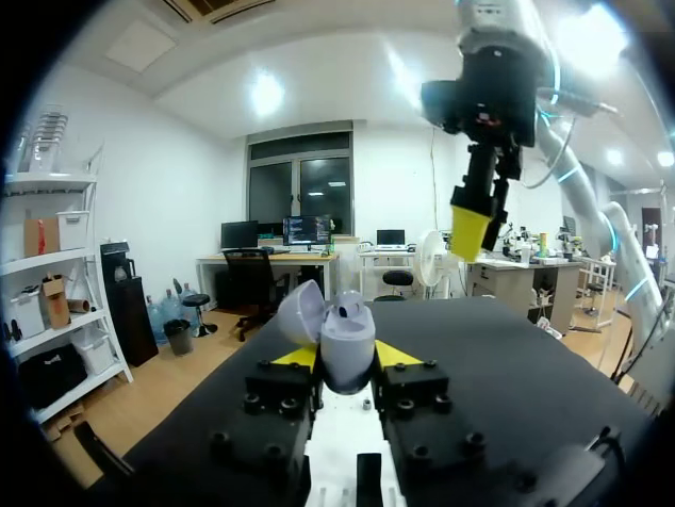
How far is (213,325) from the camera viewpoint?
2.113m

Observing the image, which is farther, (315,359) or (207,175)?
(207,175)

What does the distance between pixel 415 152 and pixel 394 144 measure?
30.5 cm

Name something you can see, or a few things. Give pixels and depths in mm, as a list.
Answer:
- lilac earbud case [345,336]: 93 mm

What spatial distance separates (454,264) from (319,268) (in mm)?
1507

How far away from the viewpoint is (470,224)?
152 mm

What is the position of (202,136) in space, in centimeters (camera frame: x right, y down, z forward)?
(-181.5, -156.3, 230.5)

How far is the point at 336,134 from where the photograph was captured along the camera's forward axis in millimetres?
2885

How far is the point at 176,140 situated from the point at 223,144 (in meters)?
0.937

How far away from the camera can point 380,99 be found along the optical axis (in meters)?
2.078

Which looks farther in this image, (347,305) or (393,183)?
(393,183)

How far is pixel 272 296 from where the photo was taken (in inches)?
75.01

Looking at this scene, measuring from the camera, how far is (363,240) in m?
2.873

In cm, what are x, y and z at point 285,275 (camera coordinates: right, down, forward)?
(-50.2, 21.0, 213.0)

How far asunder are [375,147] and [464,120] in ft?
9.599

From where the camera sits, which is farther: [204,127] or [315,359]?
[204,127]

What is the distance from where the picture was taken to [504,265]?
1.201 m

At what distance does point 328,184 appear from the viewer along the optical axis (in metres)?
3.016
